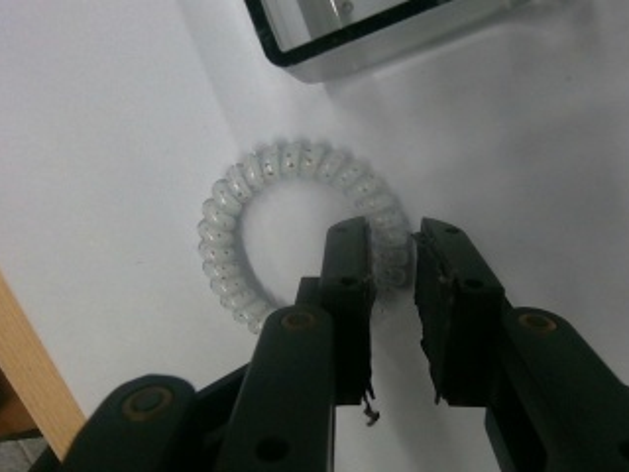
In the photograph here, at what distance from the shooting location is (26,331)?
6.01 inches

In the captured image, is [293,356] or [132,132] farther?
[132,132]

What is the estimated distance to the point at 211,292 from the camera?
0.399 ft

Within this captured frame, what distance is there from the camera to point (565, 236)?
0.358ft

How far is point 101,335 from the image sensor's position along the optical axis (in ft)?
0.419

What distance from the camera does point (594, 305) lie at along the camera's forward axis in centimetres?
11.3

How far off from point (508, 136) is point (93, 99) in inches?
4.13

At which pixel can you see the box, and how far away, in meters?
(356,40), 0.060 meters

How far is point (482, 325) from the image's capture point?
71 millimetres

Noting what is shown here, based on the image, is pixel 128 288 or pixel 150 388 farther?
pixel 128 288

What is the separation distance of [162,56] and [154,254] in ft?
0.168

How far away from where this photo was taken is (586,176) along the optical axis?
4.12 inches

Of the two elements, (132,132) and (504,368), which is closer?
(504,368)

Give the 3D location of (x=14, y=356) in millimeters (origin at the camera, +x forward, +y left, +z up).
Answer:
(156, 104, -42)

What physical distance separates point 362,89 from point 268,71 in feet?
0.077

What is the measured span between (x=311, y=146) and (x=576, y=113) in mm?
67

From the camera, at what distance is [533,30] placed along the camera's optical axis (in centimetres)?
9.8

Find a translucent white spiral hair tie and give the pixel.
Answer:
(230,258)

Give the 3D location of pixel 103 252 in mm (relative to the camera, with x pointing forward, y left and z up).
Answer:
(122, 58, -5)
